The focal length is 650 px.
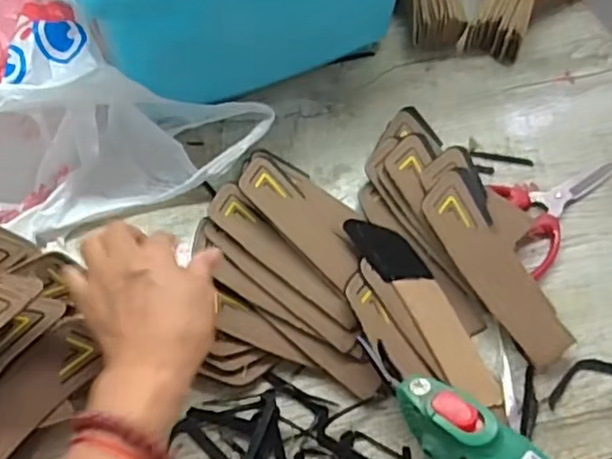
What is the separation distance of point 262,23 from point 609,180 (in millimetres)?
335

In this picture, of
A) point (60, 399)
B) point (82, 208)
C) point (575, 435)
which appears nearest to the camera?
point (60, 399)

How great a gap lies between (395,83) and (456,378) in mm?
313

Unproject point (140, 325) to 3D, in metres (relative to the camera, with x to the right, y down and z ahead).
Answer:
(-0.100, 0.058, 0.384)

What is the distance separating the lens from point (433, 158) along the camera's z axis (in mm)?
574

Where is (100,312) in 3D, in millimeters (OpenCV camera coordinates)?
(-133, 54, 408)

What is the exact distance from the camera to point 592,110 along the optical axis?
65.8 centimetres

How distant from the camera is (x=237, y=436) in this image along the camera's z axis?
1.477ft

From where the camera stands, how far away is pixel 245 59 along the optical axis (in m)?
0.608

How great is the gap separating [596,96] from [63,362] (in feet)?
1.797

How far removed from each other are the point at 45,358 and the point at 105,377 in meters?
0.094

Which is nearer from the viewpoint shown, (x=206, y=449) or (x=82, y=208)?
(x=206, y=449)

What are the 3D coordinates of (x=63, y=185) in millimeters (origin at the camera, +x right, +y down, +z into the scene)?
(-209, -38, 539)

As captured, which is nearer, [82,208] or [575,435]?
[575,435]

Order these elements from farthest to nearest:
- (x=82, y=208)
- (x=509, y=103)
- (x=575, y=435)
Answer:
(x=509, y=103)
(x=82, y=208)
(x=575, y=435)

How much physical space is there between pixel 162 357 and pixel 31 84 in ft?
0.897

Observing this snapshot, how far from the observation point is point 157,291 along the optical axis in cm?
39.3

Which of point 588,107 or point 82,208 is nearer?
point 82,208

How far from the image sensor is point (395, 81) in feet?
2.191

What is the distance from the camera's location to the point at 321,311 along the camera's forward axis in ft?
1.586

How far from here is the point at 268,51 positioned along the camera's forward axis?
61.1cm

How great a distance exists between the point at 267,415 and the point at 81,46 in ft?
1.122

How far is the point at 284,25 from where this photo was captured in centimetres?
59.8
